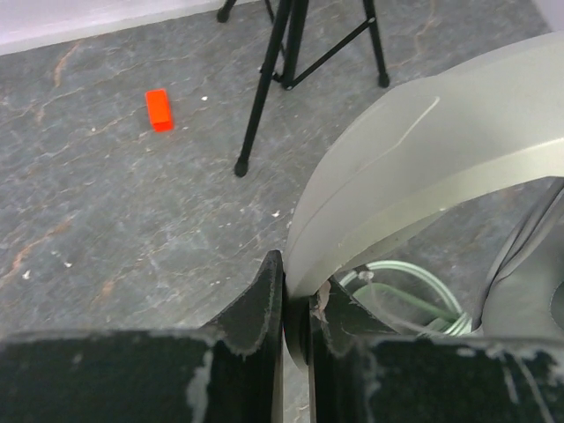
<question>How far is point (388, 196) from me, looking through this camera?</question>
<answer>Maybe 8 centimeters.</answer>
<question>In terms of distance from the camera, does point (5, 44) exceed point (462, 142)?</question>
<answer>Yes.</answer>
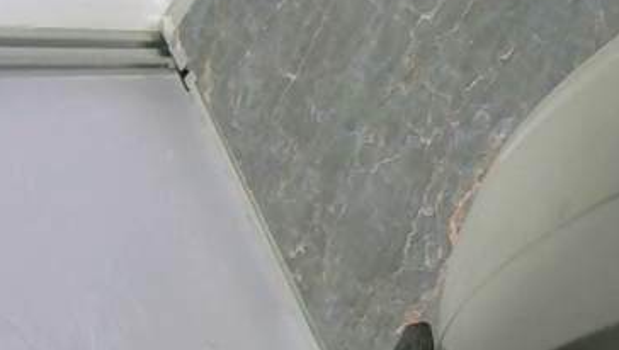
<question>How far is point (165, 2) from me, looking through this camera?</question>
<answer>Maybe 72 centimeters.</answer>
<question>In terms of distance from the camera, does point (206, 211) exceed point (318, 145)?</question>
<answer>Yes.</answer>
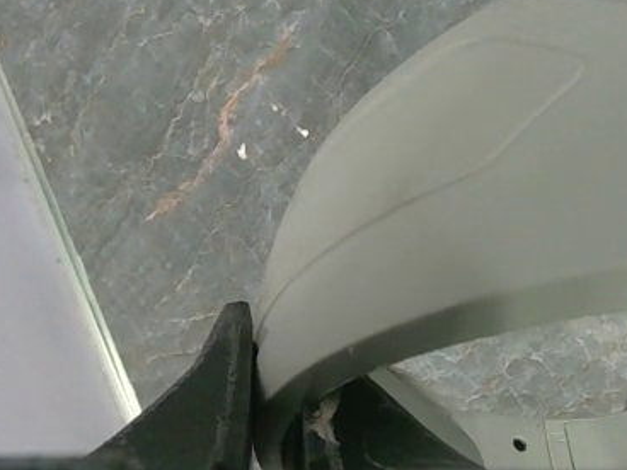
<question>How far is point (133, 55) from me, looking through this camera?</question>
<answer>Maybe 49 centimeters.</answer>
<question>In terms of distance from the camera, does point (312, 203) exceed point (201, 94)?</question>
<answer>No.</answer>
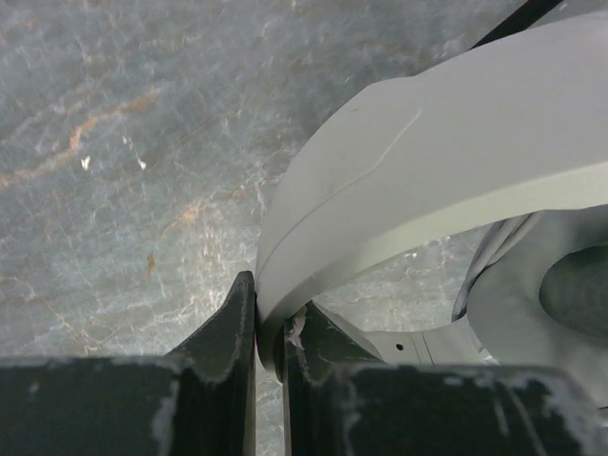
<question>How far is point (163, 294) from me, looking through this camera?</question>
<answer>Maybe 35 centimeters.</answer>
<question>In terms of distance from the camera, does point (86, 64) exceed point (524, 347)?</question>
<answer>Yes.</answer>
